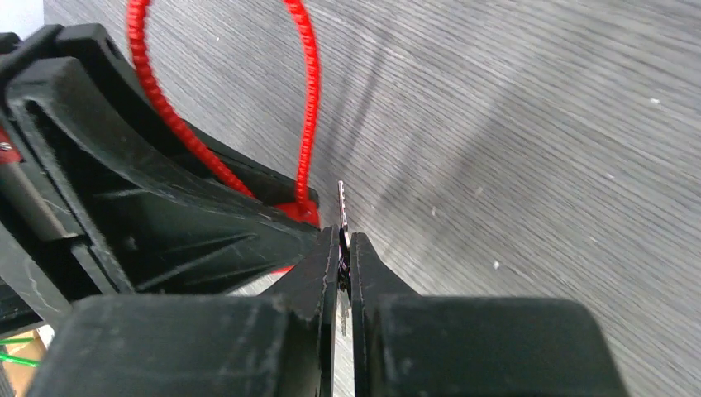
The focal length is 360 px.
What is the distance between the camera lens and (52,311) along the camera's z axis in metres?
0.114

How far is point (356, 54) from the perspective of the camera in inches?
6.65

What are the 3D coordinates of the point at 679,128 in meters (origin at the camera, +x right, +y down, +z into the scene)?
(0.100, -0.022, 0.109)

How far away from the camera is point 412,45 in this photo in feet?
0.500

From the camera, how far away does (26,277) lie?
104 mm

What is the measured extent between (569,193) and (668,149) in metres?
0.030

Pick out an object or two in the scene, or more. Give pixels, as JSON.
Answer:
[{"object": "key", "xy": [340, 202]}]

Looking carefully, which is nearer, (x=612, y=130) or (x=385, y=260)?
(x=612, y=130)

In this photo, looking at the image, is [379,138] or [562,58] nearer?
[562,58]

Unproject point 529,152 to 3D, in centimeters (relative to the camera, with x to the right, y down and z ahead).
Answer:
(6.7, -1.8, 13.4)

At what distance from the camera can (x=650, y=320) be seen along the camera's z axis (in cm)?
12.3

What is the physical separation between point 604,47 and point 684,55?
0.067ft

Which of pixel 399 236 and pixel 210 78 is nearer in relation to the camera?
pixel 399 236

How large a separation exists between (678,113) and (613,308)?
0.226 ft

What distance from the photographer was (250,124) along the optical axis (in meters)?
0.223

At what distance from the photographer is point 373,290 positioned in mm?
85

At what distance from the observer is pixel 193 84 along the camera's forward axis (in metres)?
0.249

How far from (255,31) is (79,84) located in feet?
0.410
